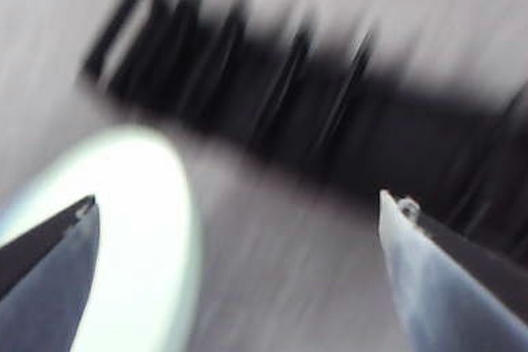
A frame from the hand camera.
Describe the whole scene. Two pointed gripper fingers reach in from the lower left and lower right over a greyish surface. A black object with a row of upright prongs runs across the top and right, looking blurry. A bright, pale rounded object sits at the lower left, behind the left finger.
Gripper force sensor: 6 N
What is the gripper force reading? The gripper force sensor reads 6 N.
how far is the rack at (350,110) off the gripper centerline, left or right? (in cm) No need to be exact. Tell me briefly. Something like 8cm right.
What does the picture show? A blurry close-up of an open gripper in front of a black pronged object and a pale rounded object on a grey surface.
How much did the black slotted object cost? Can't tell from the photo.
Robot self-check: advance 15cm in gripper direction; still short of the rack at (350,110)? Yes.
